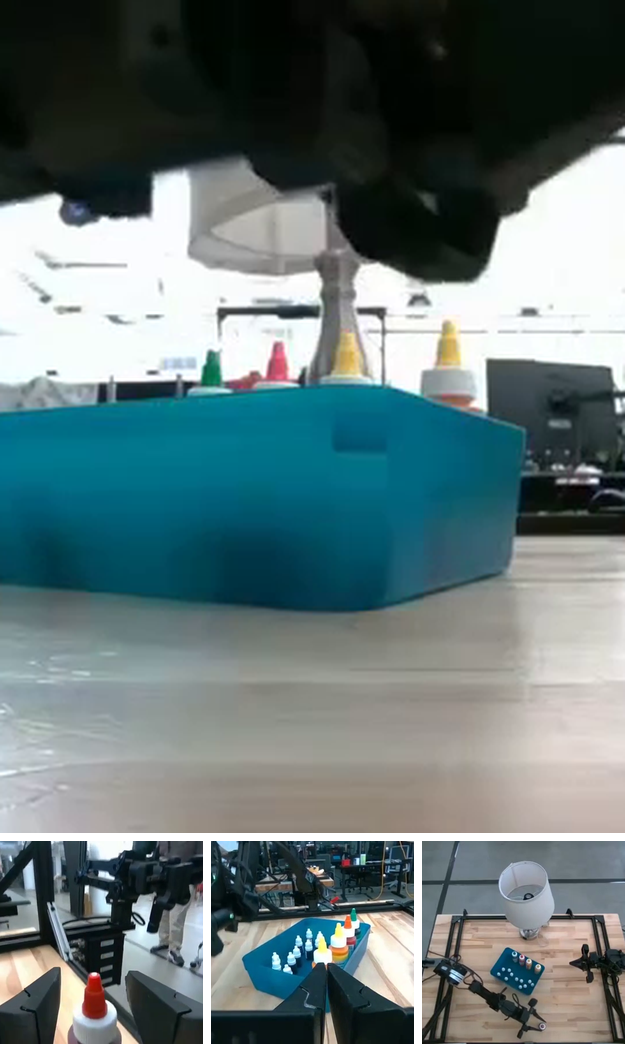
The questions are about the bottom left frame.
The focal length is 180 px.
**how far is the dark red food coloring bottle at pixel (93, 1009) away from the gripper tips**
1.9 cm.

